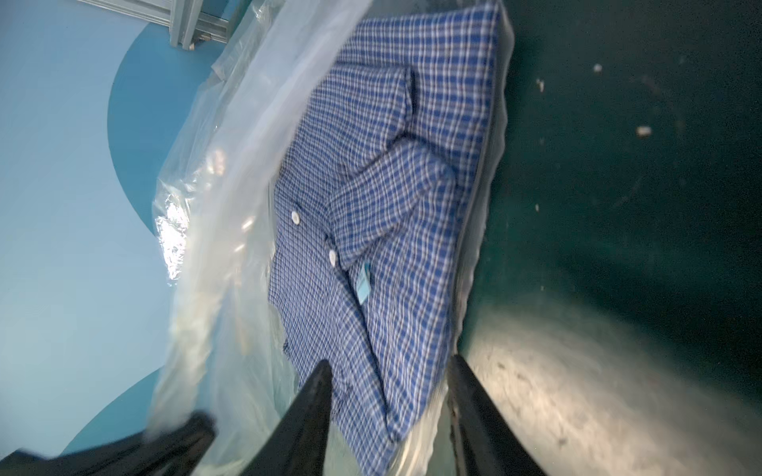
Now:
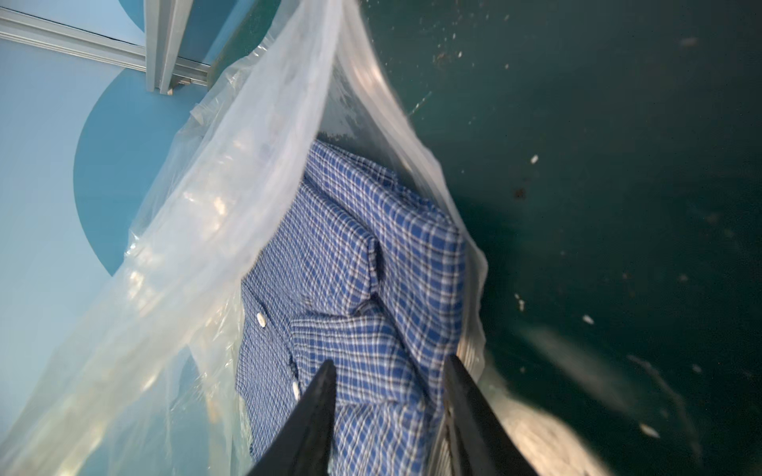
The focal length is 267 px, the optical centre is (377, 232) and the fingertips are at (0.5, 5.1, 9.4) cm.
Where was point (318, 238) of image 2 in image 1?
[355, 102]
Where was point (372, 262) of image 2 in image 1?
[409, 89]
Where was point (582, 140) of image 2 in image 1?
out of view
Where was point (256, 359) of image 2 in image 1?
[290, 260]
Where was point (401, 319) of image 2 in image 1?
[434, 128]
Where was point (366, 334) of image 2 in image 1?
[401, 158]
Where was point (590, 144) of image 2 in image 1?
out of view
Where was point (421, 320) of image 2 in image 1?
[455, 112]
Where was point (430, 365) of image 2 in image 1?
[462, 148]
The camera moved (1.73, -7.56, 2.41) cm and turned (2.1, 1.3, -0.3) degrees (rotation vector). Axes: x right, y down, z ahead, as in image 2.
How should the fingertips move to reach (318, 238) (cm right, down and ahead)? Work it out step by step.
In image 1: (355, 102)
Lens distortion: small, but non-square pixels can throw off triangulation
Depth by eye ≈ 16.0 cm
Right of the camera = (x − centre x) × depth ÷ focal length = (318 − 377) × 16.0 ÷ 267 = -3.5 cm
Down from the camera = (y − centre y) × depth ÷ focal length = (238 − 232) × 16.0 ÷ 267 = 0.4 cm
From the fingertips = (right, down, depth) − fingertips = (-3.5, 0.4, 16.0) − (0.5, 5.1, 9.4) = (-4.0, -4.7, 6.6) cm
Between the fingers? no
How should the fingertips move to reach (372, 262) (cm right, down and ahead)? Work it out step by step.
In image 1: (409, 89)
Lens distortion: small, but non-square pixels can throw off triangulation
Depth by eye ≈ 12.6 cm
Right of the camera = (x − centre x) × depth ÷ focal length = (372 − 377) × 12.6 ÷ 267 = -0.2 cm
Down from the camera = (y − centre y) × depth ÷ focal length = (262 − 232) × 12.6 ÷ 267 = 1.4 cm
From the fingertips = (right, down, depth) − fingertips = (-0.2, 1.4, 12.6) − (0.5, 5.1, 9.4) = (-0.7, -3.7, 3.2) cm
Between the fingers? no
